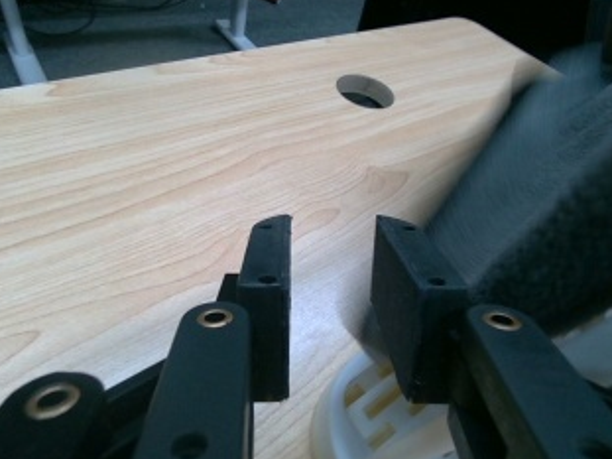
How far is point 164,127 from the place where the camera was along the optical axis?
271mm

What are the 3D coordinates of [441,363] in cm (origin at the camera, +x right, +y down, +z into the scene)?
(2.5, 2.4, 7.8)

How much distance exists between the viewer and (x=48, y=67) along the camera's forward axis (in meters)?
1.290

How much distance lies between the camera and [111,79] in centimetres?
29.2

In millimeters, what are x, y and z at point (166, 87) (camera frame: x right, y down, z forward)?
(-99, -100, 299)

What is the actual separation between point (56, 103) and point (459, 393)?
0.286 m

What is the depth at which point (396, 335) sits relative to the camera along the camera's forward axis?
87 millimetres

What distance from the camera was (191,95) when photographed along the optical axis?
30.0cm

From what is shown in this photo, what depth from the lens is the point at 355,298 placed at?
0.217 metres

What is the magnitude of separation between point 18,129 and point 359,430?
24.5 cm

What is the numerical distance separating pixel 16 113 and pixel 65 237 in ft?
0.347

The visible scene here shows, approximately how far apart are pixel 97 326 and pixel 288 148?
0.161m

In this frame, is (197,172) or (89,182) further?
(197,172)

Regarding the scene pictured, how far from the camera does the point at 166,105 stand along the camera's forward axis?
0.286 meters

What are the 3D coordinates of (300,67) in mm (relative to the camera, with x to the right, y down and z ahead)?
(-5, -135, 357)

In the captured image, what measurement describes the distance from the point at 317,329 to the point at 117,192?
0.427ft

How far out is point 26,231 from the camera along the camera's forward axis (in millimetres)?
200

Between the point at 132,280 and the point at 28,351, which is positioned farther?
the point at 132,280

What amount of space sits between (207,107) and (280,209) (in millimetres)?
103

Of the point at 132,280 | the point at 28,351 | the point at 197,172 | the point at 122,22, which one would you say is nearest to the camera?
the point at 28,351

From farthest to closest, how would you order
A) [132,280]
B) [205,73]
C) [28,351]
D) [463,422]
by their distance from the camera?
1. [205,73]
2. [132,280]
3. [28,351]
4. [463,422]

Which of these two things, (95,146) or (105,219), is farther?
(95,146)

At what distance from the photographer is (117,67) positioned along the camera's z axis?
1.368 metres
